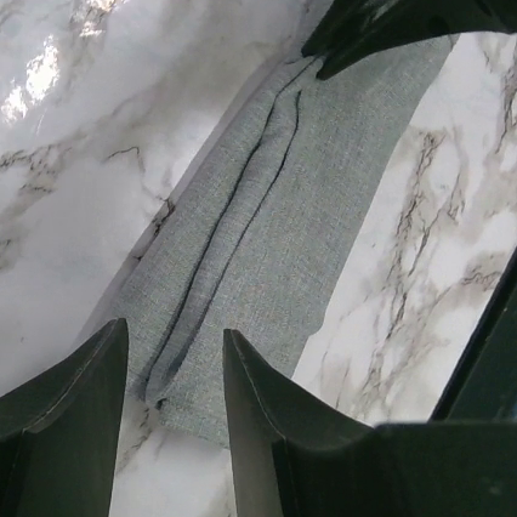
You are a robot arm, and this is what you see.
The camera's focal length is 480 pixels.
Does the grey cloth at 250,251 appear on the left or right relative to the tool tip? right
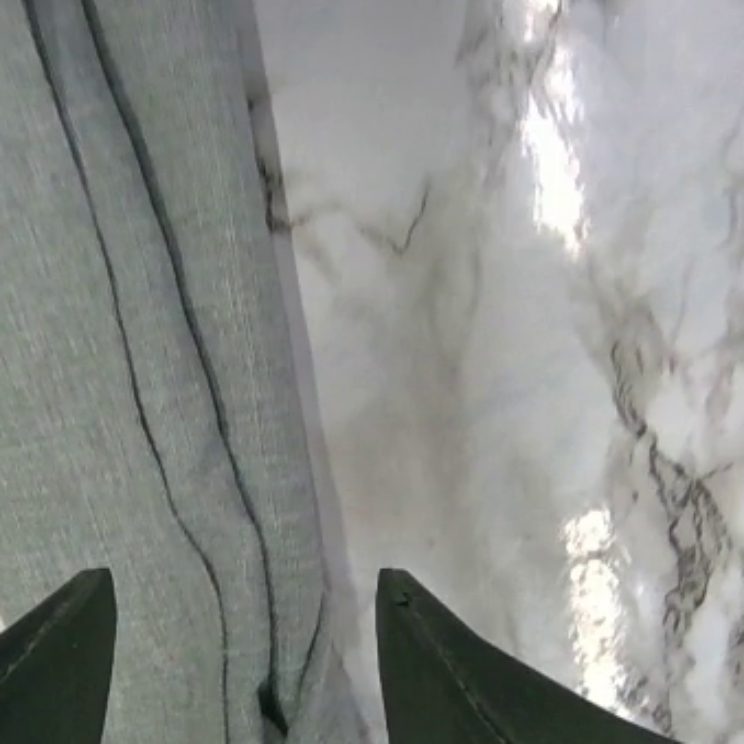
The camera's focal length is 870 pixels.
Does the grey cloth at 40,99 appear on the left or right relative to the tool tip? left
